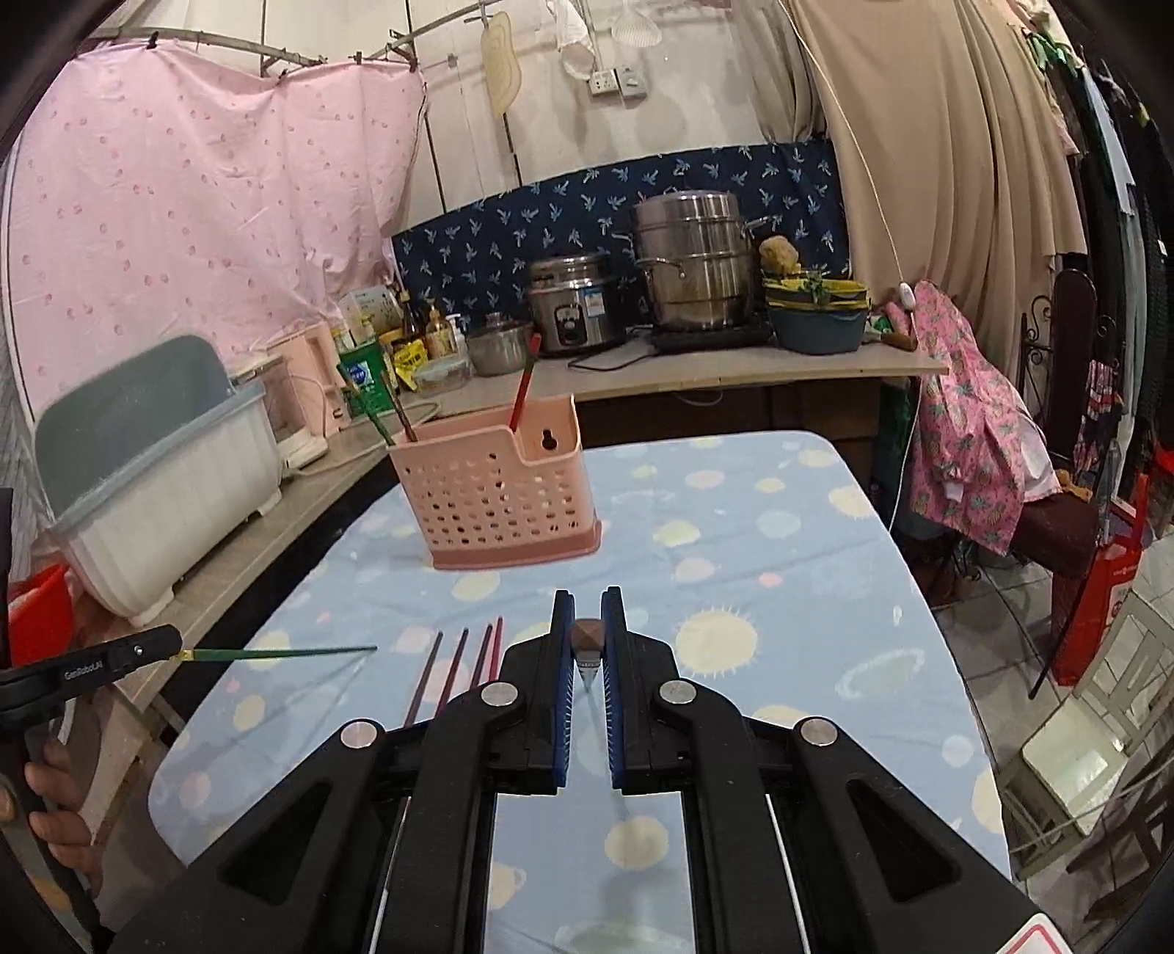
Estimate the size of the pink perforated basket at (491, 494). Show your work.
Real span ~ 16.0 cm
Edges: (478, 412), (511, 565)
Span in pixels = sqrt((511 - 478)**2 + (565 - 412)**2) = 157 px
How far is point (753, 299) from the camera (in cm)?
96.5
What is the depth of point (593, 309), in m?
1.07
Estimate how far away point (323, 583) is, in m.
0.49
